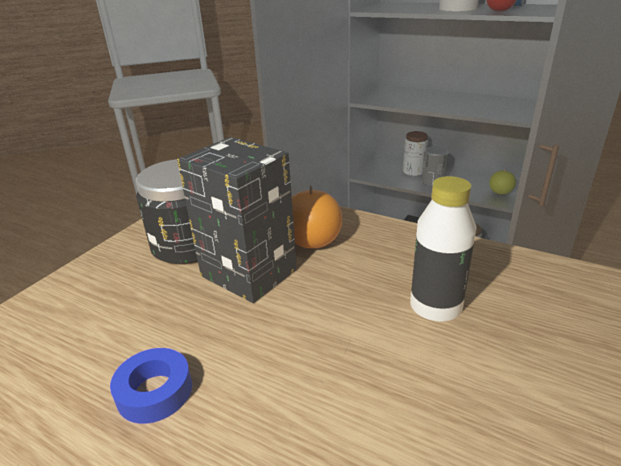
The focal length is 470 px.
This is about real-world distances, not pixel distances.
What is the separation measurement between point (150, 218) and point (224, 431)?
0.244 m

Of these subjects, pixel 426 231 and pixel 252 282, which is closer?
pixel 426 231

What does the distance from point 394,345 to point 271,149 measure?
0.686ft

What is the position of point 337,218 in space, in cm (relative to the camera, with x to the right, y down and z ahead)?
(3.0, -1.5, 51.8)

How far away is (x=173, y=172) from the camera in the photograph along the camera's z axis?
510 mm

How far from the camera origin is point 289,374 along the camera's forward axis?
15.21 inches

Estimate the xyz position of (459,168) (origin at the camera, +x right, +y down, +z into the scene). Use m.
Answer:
(0.511, -0.222, 1.628)

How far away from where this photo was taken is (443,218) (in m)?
0.386

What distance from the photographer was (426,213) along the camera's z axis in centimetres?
39.9

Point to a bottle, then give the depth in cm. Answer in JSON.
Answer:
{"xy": [443, 251], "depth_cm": 39.4}

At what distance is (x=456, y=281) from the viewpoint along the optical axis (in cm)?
41.0

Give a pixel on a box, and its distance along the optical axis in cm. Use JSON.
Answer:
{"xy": [240, 215], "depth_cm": 41.1}

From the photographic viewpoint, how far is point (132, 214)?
78.81 inches

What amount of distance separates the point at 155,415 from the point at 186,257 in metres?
0.200

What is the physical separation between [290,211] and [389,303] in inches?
5.17

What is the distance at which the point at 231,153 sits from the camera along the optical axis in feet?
1.438

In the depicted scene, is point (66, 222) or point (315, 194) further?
point (66, 222)

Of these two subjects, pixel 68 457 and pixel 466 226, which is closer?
pixel 68 457

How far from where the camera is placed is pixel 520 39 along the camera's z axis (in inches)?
53.56
